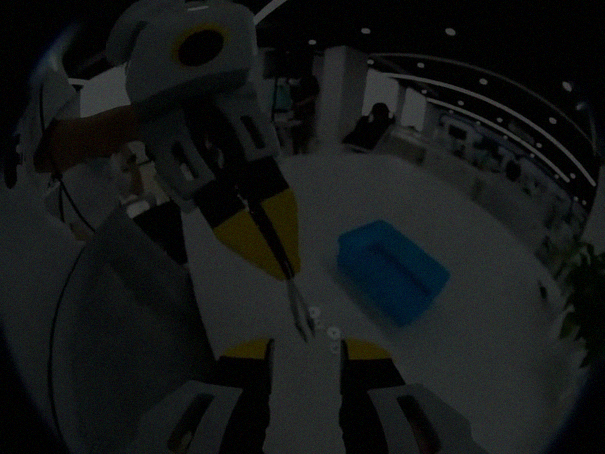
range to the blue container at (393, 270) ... 333 mm
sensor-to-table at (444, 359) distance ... 203 mm
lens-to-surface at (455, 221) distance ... 525 mm
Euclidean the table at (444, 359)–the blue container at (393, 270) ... 184 mm
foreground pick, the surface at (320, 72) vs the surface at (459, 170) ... the surface at (459, 170)
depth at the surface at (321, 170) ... 684 mm
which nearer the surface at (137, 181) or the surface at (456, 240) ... the surface at (456, 240)
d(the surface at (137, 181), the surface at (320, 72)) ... 4450 mm
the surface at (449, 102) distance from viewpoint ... 3460 mm
